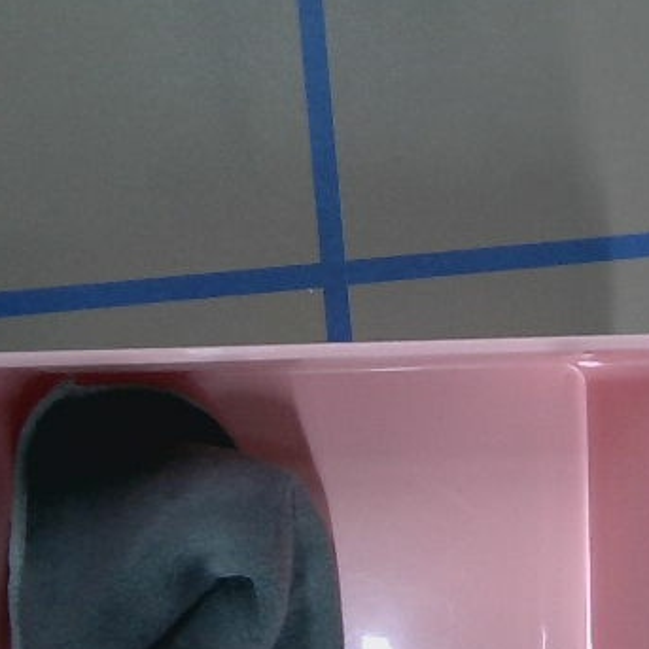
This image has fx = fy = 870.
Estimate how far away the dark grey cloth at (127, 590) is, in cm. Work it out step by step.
True size ≈ 12.3 cm
Edges: (9, 580), (339, 609)
Apparent size = sqrt((339 - 9)^2 + (609 - 580)^2) = 331 px
Depth = focal length * true size / apparent size = 870 * 12.3 / 331 = 32.3 cm
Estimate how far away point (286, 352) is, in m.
0.26
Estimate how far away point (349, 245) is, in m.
0.35
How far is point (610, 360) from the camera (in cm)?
30.2
